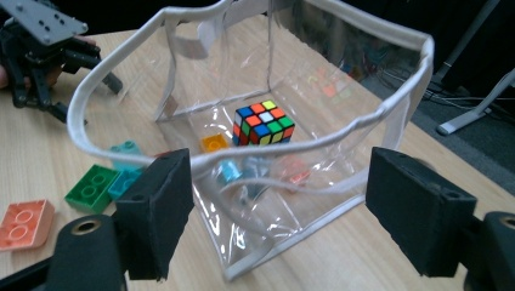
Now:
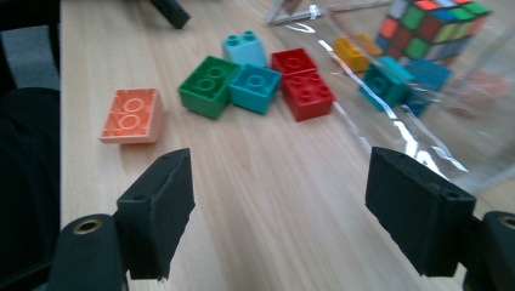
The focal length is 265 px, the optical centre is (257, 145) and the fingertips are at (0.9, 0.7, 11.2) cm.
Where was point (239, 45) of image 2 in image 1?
[121, 152]
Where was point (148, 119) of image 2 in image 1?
[35, 228]
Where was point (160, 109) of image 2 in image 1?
[51, 213]
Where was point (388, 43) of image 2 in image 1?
[238, 141]
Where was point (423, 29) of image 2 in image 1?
[252, 137]
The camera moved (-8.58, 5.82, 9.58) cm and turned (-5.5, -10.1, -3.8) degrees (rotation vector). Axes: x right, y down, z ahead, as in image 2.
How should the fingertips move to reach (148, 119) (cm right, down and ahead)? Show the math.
Match in image 1: (35, 228)
Lens distortion: small
With the camera's turn undone = (35, 228) rotated by (5.5, 10.1, 3.8) degrees = (105, 182)
Parallax in y = 182 - 119 = 63 px
Pixels from centre = 182 - 145 = 37 px
Depth = (focal length · move down - pixels from centre · move ahead) / parallax = (265 · 5.82 - 37 · 9.58) / 63 = (1542.3 - 354.46) / 63 = 1187.84 / 63 = 18.9 cm
Right of the camera = (x - centre x) · depth / focal length = (148 - 257) · 18.9 / 265 = -7.8 cm
Down from the camera = (y - centre y) · depth / focal length = (119 - 145) · 18.9 / 265 = -1.9 cm
Offset = (right, down, depth) - fingertips = (-7.8, -1.9, 18.9) - (0.9, 0.7, 11.2) = (-8.7, -2.6, 7.7) cm
Between the fingers? no
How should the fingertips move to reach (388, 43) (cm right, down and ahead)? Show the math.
Match in image 1: (238, 141)
Lens distortion: small
With the camera's turn undone = (238, 141) rotated by (5.5, 10.1, 3.8) degrees = (286, 116)
Parallax in x = 286 - 388 = -102 px
Pixels from centre = 286 - 257 = 29 px
Depth = (focal length · move right - pixels from centre · move ahead) / parallax = (265 · (-8.58) - 29 · 9.58) / (-102) = (-2273.7 - 277.82) / (-102) = -2551.52 / (-102) = 25.0 cm
Right of the camera ≈ 12.5 cm
Down from the camera ≈ -9.8 cm
Offset = (right, down, depth) - fingertips = (12.5, -9.8, 25.0) - (0.9, 0.7, 11.2) = (11.6, -10.5, 13.8) cm
Between the fingers? no
